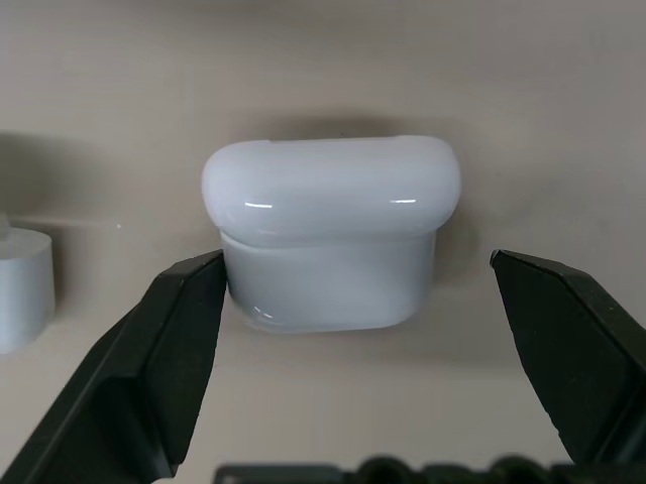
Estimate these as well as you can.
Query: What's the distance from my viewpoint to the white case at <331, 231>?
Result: 7.9 centimetres.
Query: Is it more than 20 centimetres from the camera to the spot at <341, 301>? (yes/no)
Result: No.
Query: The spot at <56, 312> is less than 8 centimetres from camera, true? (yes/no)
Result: No.
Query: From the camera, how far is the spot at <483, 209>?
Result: 10.2 centimetres.
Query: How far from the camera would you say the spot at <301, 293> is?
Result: 9.0 centimetres.
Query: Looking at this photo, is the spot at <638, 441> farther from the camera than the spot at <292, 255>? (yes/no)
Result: No.
